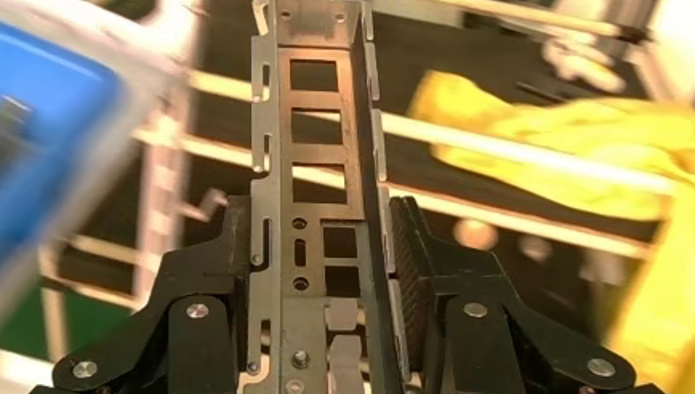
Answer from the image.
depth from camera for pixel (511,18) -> 161.7cm
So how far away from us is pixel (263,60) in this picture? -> 18.8cm
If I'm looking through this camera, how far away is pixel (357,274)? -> 15.1cm
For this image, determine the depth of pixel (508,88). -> 135.0cm
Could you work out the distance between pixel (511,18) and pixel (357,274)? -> 156.6cm
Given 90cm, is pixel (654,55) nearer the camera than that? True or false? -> false
